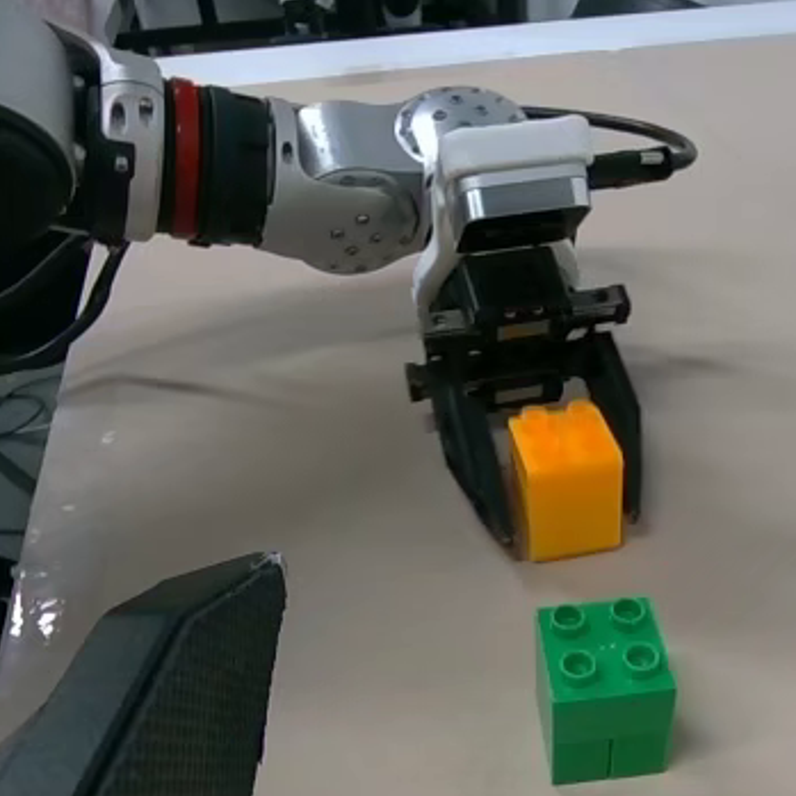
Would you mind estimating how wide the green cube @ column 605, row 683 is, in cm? 3.4
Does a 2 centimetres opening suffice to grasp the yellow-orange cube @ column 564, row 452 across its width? no
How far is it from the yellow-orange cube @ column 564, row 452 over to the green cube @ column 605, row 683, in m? 0.092
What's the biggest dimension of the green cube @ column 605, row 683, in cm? 4.8
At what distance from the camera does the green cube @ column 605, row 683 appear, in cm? 22.2
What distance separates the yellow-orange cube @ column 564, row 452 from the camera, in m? 0.292
